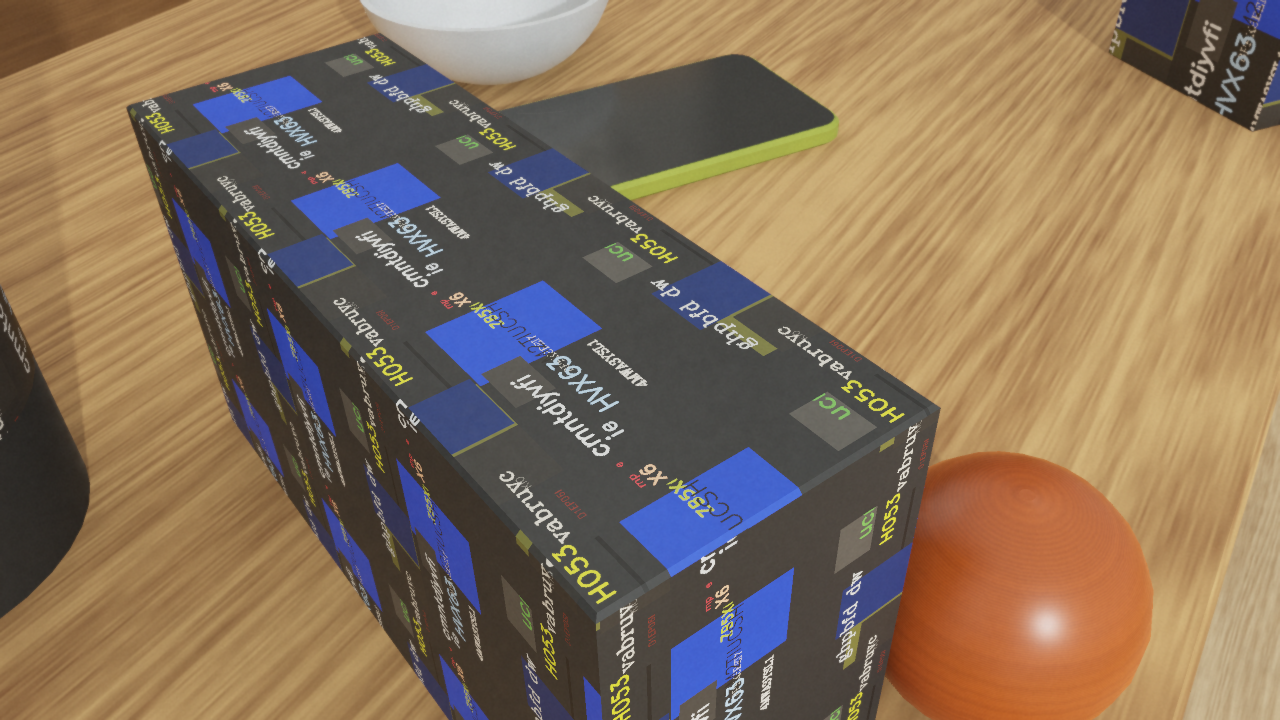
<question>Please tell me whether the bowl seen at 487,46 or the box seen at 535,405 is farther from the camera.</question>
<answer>the bowl</answer>
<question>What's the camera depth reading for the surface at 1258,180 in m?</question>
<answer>0.399 m</answer>
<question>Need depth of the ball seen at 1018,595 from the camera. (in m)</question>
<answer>0.194 m</answer>
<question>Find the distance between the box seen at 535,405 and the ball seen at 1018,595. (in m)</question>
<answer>0.094 m</answer>
